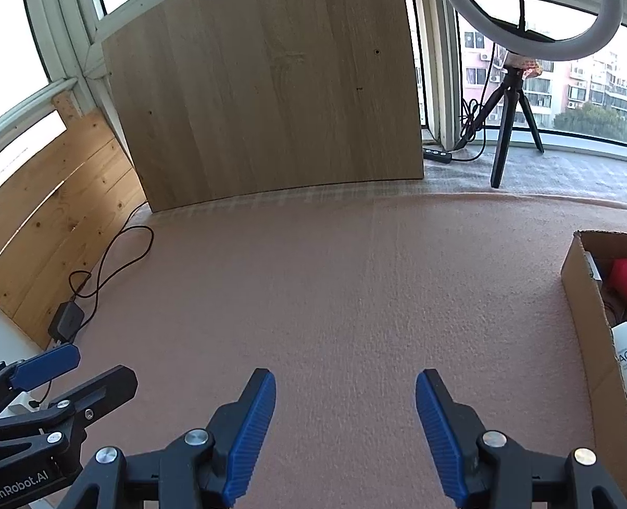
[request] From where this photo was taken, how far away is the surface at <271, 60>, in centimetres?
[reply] Roughly 42.3 cm
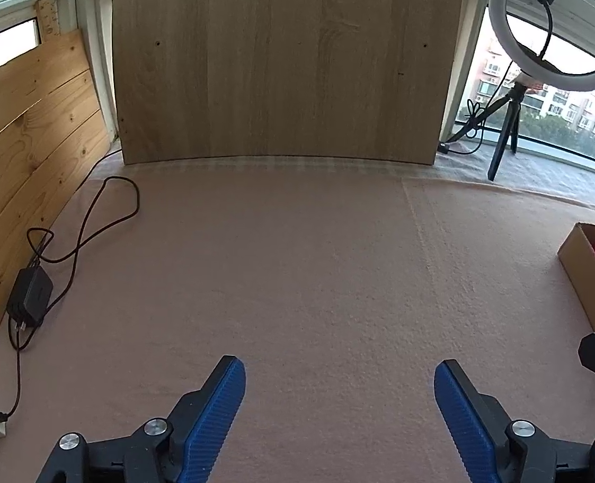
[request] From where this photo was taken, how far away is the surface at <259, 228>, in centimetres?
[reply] Roughly 39.9 cm
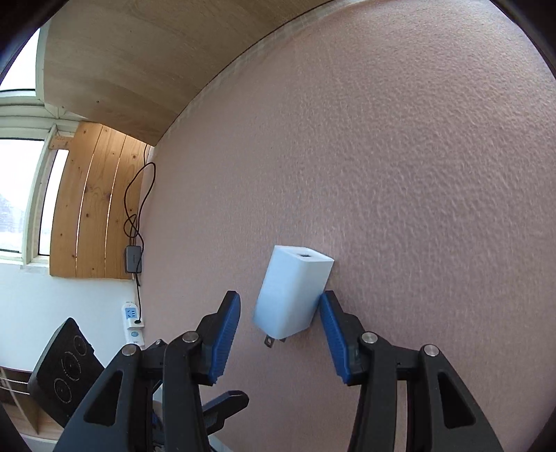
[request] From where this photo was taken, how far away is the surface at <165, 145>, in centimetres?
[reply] Roughly 39.2 cm
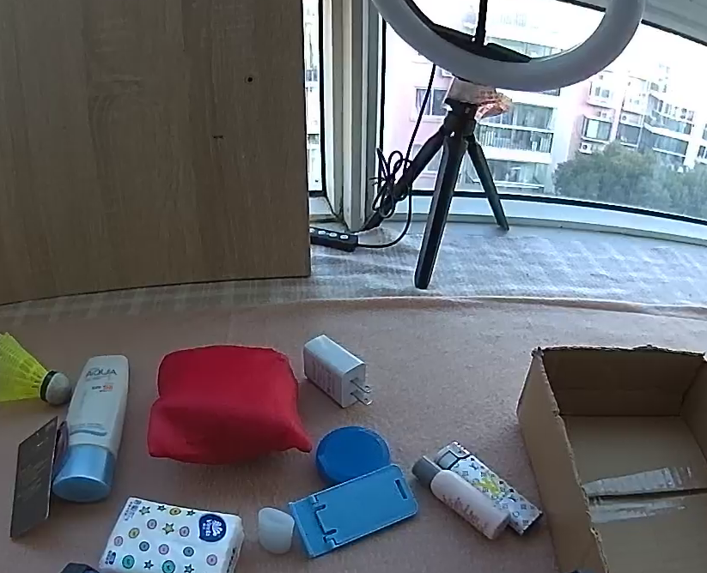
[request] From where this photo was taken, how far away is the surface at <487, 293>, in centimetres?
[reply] Roughly 53.7 cm
